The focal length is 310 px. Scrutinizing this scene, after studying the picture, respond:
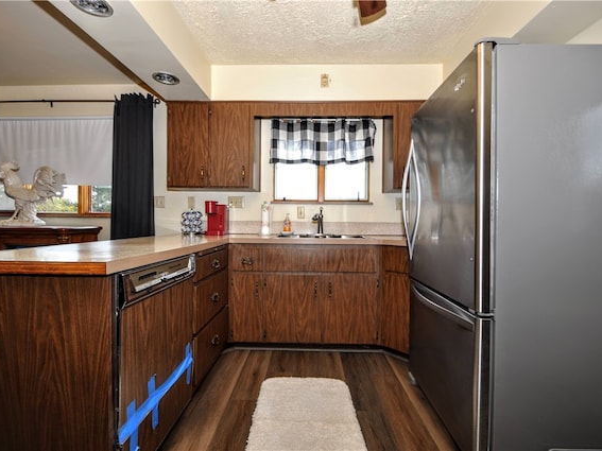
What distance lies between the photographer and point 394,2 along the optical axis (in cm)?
204

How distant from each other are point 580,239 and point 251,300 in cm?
208

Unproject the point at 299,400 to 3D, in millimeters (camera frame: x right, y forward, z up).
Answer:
(-6, 1814, -1018)

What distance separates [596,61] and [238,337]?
8.63ft

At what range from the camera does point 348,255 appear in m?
2.52

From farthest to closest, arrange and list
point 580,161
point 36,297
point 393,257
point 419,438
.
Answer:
point 393,257
point 419,438
point 580,161
point 36,297

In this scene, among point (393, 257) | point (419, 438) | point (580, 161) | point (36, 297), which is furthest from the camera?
point (393, 257)

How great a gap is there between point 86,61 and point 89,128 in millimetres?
671

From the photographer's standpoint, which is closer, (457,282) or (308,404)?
(457,282)

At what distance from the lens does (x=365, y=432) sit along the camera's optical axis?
157 cm

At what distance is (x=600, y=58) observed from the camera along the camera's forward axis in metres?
1.19

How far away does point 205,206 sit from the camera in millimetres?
2918

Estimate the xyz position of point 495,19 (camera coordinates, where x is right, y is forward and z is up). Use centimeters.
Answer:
(127, 204, 134)

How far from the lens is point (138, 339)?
1.17m

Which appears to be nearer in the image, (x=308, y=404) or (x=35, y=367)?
(x=35, y=367)

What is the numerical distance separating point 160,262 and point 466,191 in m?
1.34

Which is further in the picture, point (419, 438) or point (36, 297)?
point (419, 438)

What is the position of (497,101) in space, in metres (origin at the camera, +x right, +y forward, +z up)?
(0.75, 1.20, 0.48)

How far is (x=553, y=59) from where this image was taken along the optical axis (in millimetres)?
1195

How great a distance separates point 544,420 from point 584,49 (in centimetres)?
144

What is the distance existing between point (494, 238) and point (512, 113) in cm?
49

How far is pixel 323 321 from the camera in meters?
2.53

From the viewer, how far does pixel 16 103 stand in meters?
3.18
